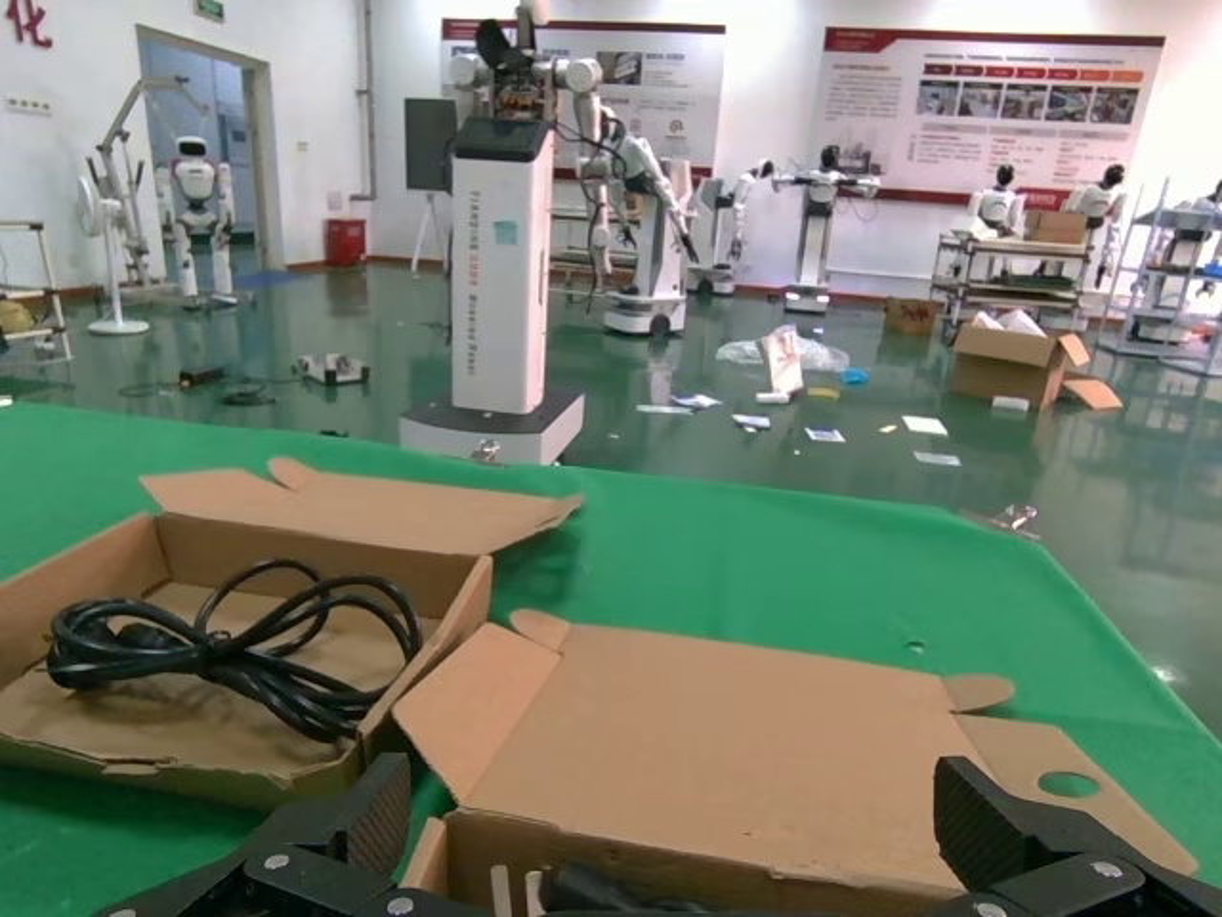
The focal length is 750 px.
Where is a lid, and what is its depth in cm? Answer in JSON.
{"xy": [367, 511], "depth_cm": 64.1}
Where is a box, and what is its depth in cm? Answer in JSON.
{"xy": [149, 730], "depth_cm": 39.1}
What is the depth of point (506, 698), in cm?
38.1
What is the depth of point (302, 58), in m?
6.249
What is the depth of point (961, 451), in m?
3.538
